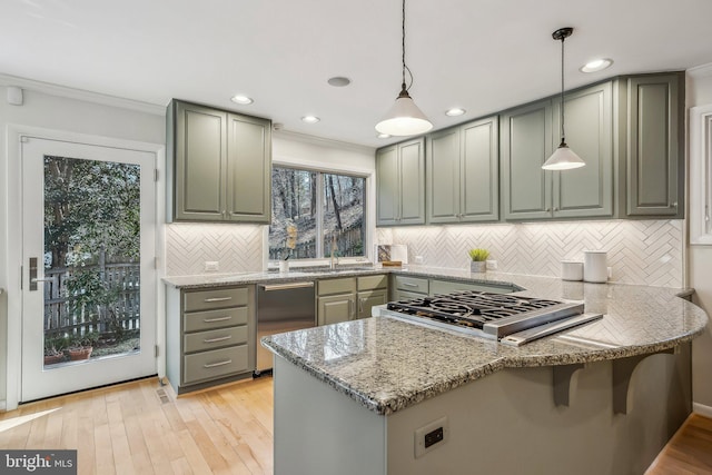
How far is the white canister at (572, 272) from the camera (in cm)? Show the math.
Endpoints: (561, 270), (583, 270)
Physical size ≈ 18.5 cm
Size in pixels = 583 - 561 = 22 px
Focal length ≈ 360 px
Depth = focal length · physical size / size in pixels = 360 · 18.5 / 22 = 302.7 cm
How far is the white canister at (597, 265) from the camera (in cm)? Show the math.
Endpoints: (596, 250), (596, 283)
Physical size ≈ 25.4 cm
Size in pixels = 283 - 250 = 33 px
Depth = focal length · physical size / size in pixels = 360 · 25.4 / 33 = 277.1 cm
